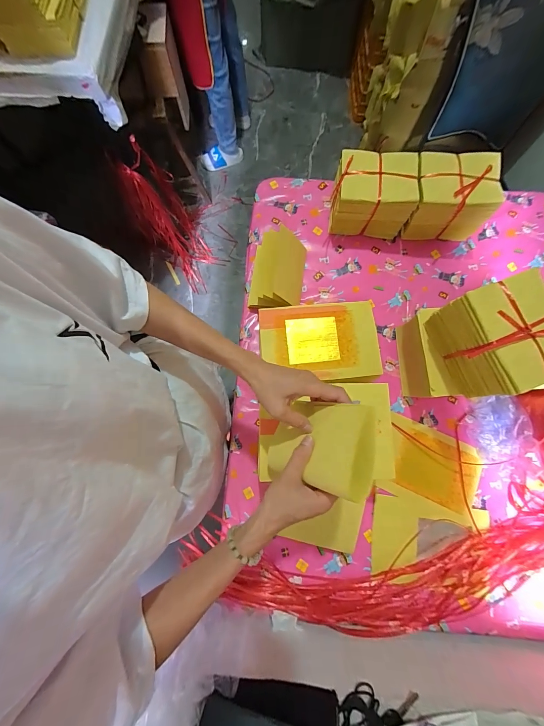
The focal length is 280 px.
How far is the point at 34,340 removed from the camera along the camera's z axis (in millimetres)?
208

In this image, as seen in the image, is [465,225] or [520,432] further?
[465,225]

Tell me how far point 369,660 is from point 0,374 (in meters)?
0.66

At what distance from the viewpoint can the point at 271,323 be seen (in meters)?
0.58

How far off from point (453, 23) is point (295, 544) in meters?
1.49

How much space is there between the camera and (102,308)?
0.32 metres

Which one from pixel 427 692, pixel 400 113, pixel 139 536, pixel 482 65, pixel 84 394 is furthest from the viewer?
pixel 400 113

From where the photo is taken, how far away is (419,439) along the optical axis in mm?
606

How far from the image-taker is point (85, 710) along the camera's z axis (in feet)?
0.73

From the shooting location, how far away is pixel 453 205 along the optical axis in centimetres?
56.8

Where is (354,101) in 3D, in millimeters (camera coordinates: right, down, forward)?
(444, -1404, 1517)

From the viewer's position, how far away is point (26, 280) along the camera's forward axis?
0.775 ft

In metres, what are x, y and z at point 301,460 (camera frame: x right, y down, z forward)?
(0.037, 0.124, 0.357)

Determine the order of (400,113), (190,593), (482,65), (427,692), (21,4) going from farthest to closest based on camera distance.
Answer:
(400,113) → (482,65) → (21,4) → (427,692) → (190,593)

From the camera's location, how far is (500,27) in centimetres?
77.0

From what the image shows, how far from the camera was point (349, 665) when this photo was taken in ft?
1.50

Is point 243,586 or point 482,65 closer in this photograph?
point 243,586

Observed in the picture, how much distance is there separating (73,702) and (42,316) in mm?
299

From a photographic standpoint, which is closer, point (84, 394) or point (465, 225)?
point (84, 394)

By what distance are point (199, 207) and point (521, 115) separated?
1371mm

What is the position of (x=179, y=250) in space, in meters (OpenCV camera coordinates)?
(-0.472, -0.573, 1.446)

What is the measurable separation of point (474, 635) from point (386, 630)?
186 millimetres

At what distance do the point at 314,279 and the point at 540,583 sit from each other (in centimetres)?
77.7
